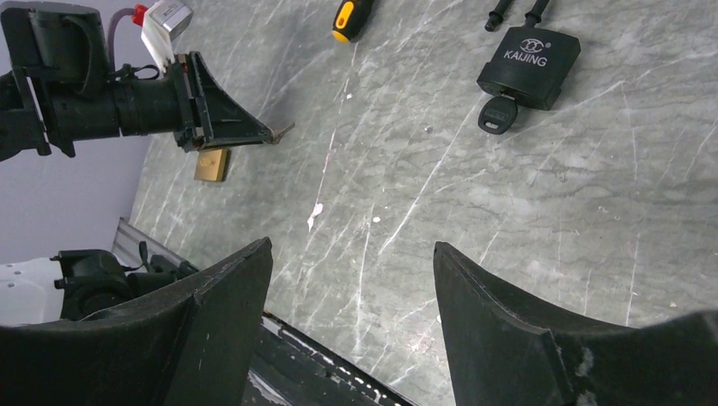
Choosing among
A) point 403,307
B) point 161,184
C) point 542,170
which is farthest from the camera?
point 161,184

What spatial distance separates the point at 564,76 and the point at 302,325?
0.324 metres

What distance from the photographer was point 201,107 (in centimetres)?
39.6

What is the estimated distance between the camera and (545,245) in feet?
0.834

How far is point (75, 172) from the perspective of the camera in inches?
26.41

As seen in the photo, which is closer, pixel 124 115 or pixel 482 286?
pixel 482 286

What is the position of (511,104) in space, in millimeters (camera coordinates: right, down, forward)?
(111, -72, 266)

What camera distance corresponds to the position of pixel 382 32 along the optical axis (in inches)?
15.15

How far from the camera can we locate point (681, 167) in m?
0.214

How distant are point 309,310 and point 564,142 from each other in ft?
0.920

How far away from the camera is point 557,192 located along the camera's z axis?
254 millimetres

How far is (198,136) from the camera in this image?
39.7cm

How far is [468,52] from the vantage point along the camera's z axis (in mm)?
317

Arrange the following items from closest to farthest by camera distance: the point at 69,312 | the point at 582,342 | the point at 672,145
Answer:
1. the point at 582,342
2. the point at 672,145
3. the point at 69,312

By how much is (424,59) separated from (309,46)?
0.177 metres

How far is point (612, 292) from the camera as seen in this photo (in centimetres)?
22.5

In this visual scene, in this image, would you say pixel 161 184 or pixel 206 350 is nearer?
pixel 206 350

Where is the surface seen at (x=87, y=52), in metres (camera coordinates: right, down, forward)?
(-0.242, -0.134, 0.330)

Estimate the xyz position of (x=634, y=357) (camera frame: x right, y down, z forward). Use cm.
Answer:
(3.1, 1.8, 4.1)

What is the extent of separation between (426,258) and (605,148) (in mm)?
152

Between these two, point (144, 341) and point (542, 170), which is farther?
point (542, 170)

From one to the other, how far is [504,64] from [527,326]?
0.246 meters

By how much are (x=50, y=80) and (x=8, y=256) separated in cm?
48.2
